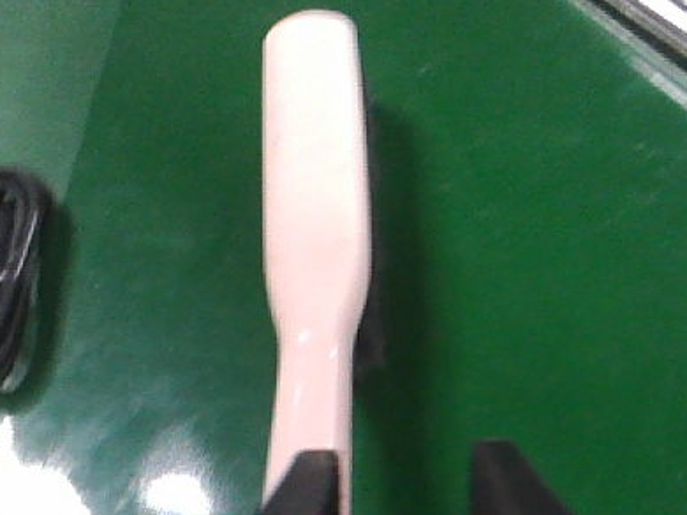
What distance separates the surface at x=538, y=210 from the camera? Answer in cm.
37.3 centimeters or so.
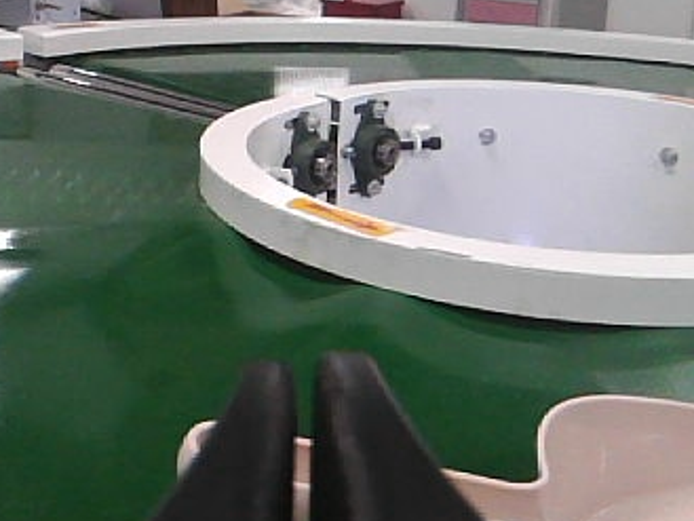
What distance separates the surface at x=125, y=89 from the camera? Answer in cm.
125.4 centimeters or so.
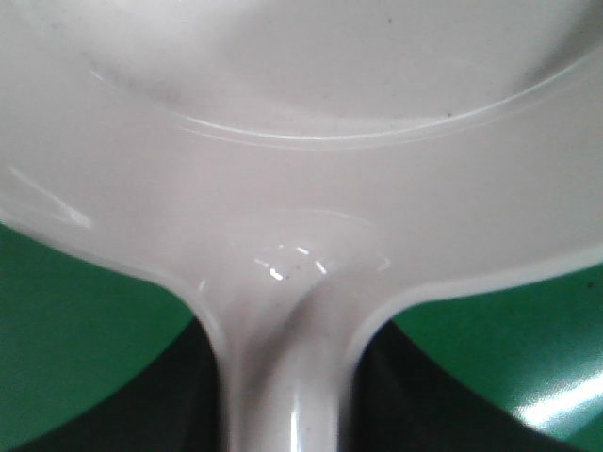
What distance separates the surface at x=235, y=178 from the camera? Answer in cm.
11.9 centimeters or so.
